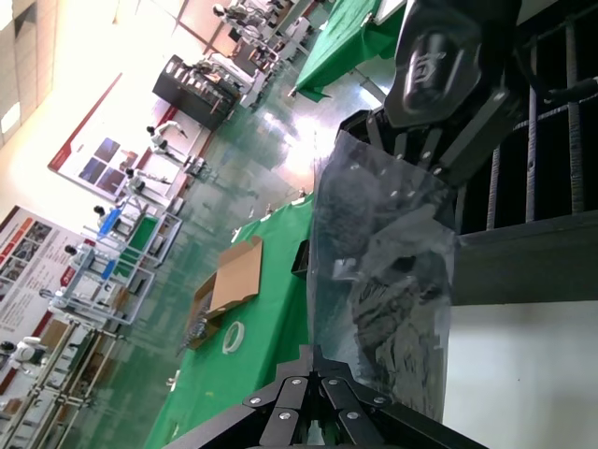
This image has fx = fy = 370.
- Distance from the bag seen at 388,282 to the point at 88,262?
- 6.6 m.
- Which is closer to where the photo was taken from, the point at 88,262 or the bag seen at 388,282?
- The bag seen at 388,282.
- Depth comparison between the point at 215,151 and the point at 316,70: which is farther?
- The point at 215,151.
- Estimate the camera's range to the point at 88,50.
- 7.4 m.
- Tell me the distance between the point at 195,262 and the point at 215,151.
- 3.4 m.
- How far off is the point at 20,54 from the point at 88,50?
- 1.7 m.
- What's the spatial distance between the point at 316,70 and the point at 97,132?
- 6.9 m.
